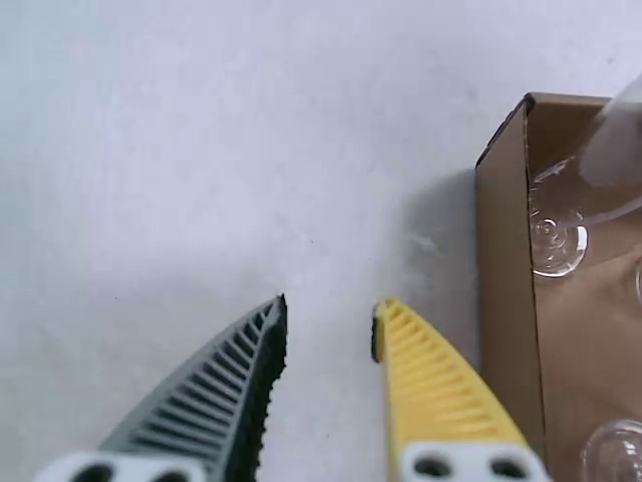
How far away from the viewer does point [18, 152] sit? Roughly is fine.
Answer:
I'd estimate 198 millimeters.
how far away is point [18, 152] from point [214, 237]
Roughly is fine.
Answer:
The distance is about 95 millimeters.
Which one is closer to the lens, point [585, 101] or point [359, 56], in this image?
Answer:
Should be point [585, 101].
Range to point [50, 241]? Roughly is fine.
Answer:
It's 186 millimeters away.
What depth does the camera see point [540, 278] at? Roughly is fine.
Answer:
The depth is 189 millimeters.
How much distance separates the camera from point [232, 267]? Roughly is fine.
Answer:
About 186 millimeters from the camera.
